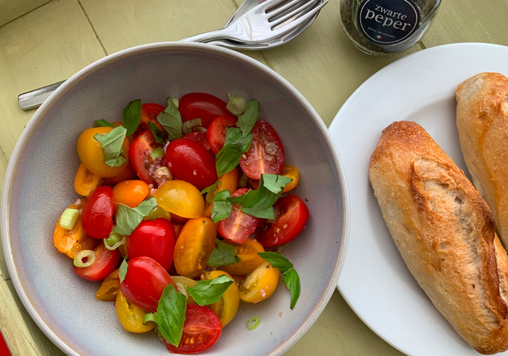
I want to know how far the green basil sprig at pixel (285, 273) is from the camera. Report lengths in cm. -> 41.6
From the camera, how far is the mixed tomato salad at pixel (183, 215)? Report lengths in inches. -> 16.1
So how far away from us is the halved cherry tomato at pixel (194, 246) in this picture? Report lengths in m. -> 0.405
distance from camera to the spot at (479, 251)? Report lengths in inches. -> 17.5
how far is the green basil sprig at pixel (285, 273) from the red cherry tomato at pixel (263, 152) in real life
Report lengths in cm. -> 7.7
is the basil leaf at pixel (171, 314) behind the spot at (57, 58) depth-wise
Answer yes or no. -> No
